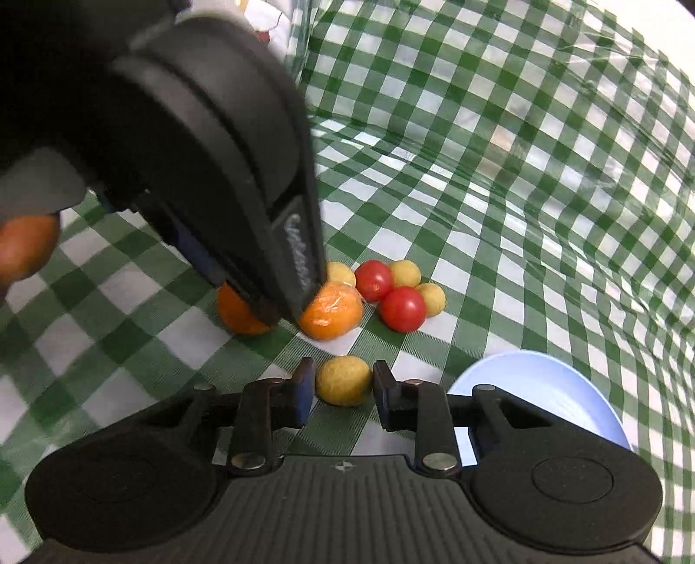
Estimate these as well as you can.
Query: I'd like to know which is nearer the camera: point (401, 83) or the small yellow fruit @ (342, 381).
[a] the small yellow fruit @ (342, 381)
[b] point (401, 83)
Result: [a]
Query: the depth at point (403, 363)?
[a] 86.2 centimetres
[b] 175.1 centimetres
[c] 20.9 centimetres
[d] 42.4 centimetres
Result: [c]
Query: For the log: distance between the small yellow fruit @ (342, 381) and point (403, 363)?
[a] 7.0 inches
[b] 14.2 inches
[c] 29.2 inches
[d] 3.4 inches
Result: [d]
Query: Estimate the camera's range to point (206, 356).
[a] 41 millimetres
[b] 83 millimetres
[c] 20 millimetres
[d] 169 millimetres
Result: [d]
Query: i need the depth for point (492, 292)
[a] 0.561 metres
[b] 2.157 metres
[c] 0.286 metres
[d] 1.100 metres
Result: [c]
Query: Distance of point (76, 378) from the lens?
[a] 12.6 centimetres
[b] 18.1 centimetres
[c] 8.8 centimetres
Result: [a]
